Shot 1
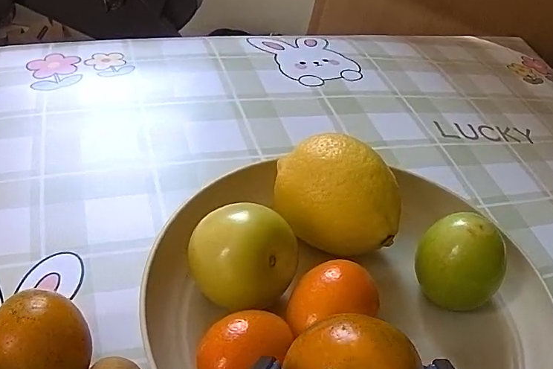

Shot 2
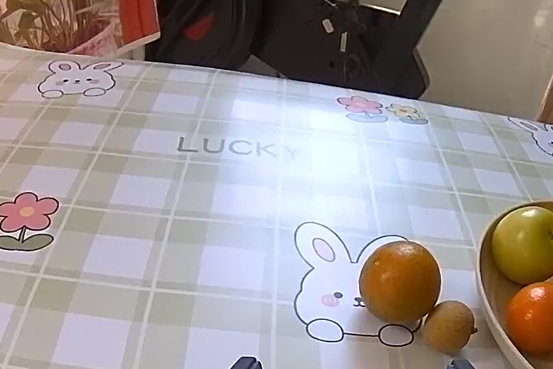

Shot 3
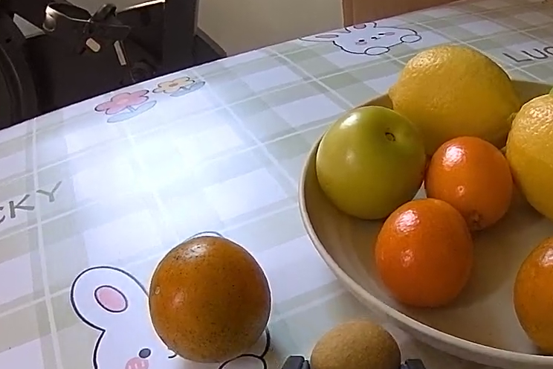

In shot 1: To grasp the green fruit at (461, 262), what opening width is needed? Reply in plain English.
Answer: The real-world width of the green fruit at (461, 262) is close to 1.7 inches.
